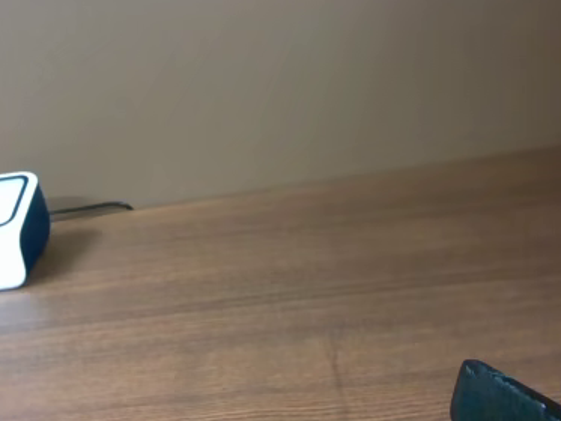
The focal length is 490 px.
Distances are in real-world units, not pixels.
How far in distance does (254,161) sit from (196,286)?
219 mm

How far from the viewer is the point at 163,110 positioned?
1.894 ft

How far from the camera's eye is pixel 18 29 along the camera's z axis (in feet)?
1.684

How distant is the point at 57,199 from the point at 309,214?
32.7cm

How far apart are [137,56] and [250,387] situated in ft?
1.285

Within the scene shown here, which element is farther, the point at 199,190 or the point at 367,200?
the point at 199,190

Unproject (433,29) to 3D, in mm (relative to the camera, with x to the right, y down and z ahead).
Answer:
(173, -208, 580)

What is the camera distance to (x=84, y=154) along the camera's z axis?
23.13 inches

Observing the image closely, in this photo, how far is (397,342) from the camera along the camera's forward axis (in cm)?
36.8

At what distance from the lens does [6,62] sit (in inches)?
20.72

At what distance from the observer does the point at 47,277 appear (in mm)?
493

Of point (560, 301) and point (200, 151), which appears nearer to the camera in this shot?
point (560, 301)

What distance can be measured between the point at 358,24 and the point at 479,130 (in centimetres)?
20.8

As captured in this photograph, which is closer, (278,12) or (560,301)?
(560,301)

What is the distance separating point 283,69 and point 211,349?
34.3 cm

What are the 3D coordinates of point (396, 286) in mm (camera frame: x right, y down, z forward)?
(96, 64, 428)

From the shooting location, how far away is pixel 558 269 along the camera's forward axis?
43.2 centimetres

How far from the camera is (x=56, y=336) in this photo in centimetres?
40.4

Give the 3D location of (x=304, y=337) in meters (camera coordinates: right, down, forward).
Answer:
(0.017, 0.097, 0.380)

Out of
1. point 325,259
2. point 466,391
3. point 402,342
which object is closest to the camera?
point 466,391

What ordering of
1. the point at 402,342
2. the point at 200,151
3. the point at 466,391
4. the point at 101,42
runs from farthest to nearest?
the point at 200,151 → the point at 101,42 → the point at 402,342 → the point at 466,391

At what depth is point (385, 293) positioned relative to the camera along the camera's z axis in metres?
0.420

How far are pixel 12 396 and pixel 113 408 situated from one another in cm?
8.6
